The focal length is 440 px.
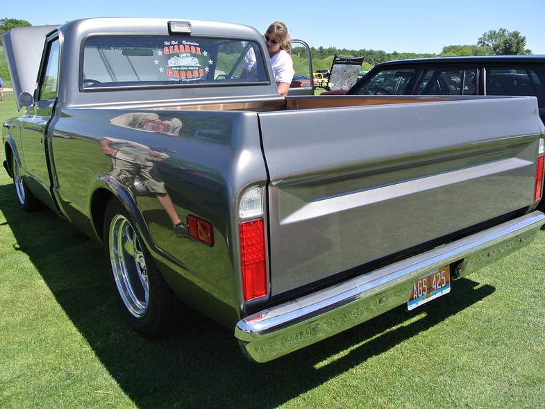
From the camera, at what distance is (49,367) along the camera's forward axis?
2388 millimetres

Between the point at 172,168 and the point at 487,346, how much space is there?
196 centimetres

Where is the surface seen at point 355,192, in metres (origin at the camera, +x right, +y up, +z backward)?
(0.35, 0.05, -1.89)

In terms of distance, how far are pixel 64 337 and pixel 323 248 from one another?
181 cm

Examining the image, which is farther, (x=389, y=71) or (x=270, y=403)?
(x=389, y=71)

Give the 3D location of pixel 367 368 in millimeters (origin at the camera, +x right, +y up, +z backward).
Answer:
(498, -857, -2324)

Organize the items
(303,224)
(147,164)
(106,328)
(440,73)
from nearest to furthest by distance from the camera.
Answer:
(303,224)
(147,164)
(106,328)
(440,73)

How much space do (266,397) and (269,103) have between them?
2.70 meters

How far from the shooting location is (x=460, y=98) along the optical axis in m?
2.68

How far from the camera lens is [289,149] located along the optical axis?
1670 millimetres

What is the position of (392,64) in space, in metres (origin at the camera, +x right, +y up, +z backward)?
(1.49, 1.73, -5.52)

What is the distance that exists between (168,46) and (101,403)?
2701 mm

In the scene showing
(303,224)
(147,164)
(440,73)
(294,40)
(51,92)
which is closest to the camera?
(303,224)

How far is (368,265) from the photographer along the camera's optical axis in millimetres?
2023

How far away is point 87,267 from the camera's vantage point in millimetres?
3669

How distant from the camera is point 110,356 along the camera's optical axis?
8.15ft

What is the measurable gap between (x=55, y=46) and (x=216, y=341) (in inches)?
104

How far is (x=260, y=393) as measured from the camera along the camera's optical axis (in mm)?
2170

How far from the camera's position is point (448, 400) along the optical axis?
2.08 m

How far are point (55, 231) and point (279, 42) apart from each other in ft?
10.6

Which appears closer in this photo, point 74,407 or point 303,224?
point 303,224

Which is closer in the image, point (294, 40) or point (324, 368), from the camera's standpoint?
point (324, 368)

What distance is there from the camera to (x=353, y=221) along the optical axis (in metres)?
1.87
